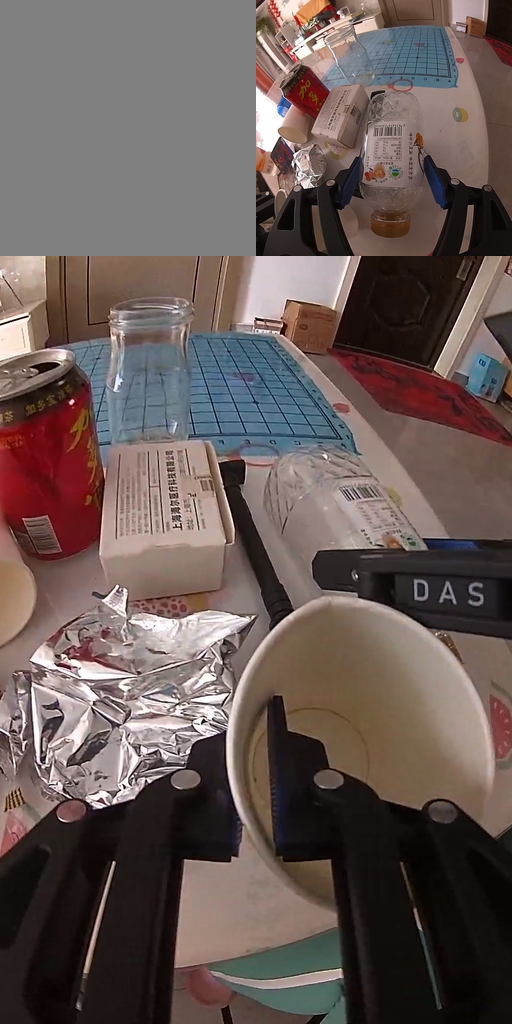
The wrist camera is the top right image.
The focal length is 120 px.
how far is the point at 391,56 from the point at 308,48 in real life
92.2 inches
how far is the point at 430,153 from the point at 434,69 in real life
6.4 inches
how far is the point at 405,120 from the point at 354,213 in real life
5.6 inches
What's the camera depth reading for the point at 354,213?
5.2 inches
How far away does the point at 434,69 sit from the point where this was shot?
7.9 inches
